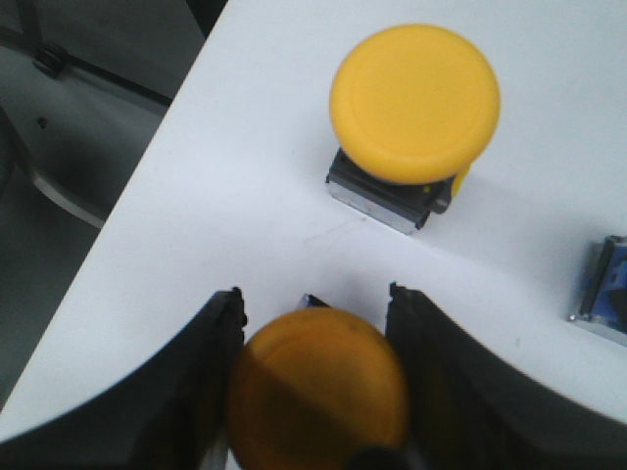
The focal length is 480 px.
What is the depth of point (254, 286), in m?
0.177
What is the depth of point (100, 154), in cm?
99.7
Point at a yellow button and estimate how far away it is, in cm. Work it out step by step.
Pixel: (416, 102)
Edges: (330, 104), (499, 104)
Size in the image = 499 − 330 = 169 px
Actual size ≈ 3.8 cm
Depth = focal length × actual size ÷ size in the image = 480 × 3.8 ÷ 169 = 10.8 cm
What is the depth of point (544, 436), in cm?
6.2
